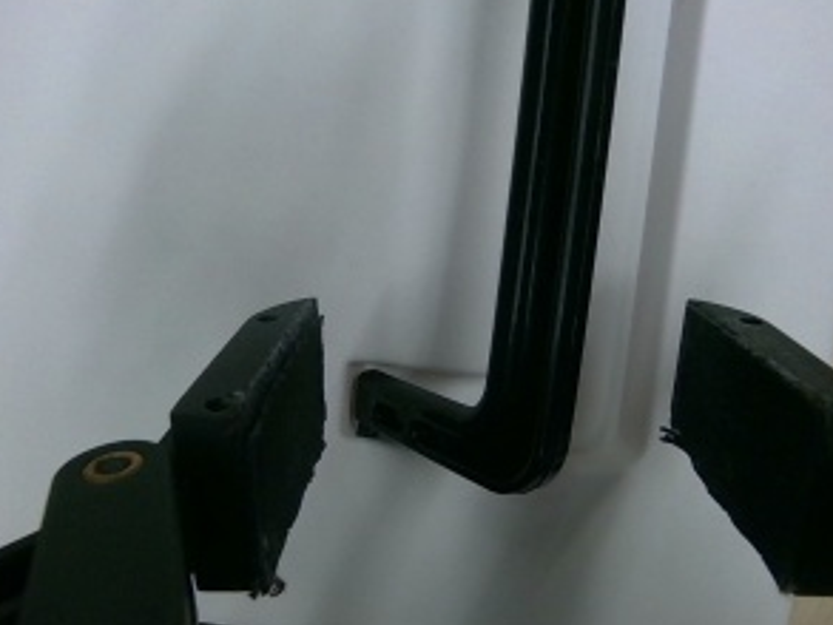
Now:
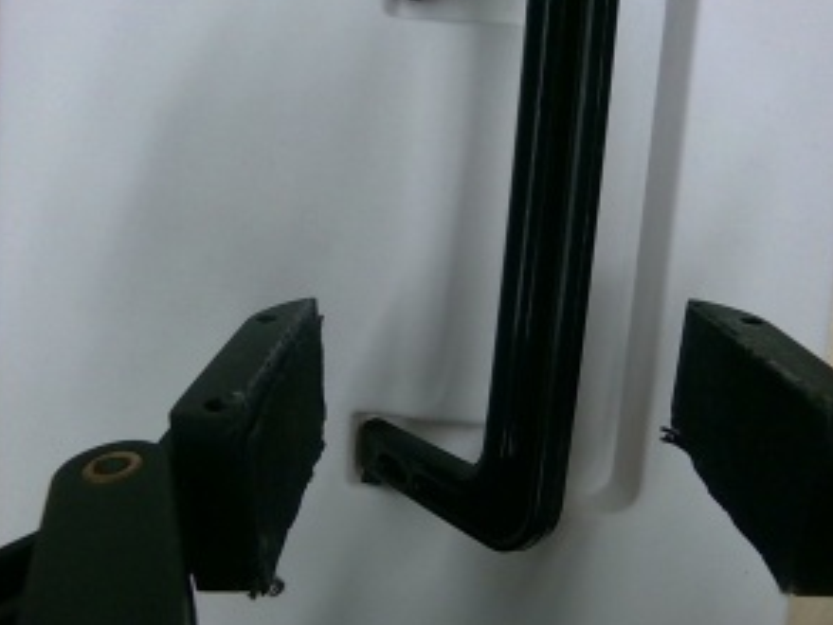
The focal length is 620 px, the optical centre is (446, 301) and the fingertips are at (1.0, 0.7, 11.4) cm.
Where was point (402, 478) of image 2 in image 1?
[399, 427]
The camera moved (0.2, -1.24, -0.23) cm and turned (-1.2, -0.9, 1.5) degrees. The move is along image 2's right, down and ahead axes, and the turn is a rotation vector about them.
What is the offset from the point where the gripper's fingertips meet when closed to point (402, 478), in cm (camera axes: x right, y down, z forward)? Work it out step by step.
Match in image 1: (399, 427)
Lens distortion: small
With the camera's turn undone = (399, 427) rotated by (1.2, 0.9, -1.5) degrees = (412, 414)
Shift in y = 414 − 478 = -64 px
Pixels from centre = 414 − 301 = 113 px
Depth = (focal length × move down − pixels from centre × move ahead) / shift = (620 × (-1.24) − 113 × (-0.23)) / (-64) = (-768.8 − (-25.99)) / (-64) = -742.81 / (-64) = 11.6 cm
Right of the camera = (x − centre x) × depth / focal length = (402 − 446) × 11.6 / 620 = -0.8 cm
Down from the camera = (y − centre y) × depth / focal length = (478 − 301) × 11.6 / 620 = 3.3 cm
Offset = (right, down, depth) − fingertips = (-0.8, 3.3, 11.6) − (1.0, 0.7, 11.4) = (-1.8, 2.6, 0.2) cm
Between the fingers? no
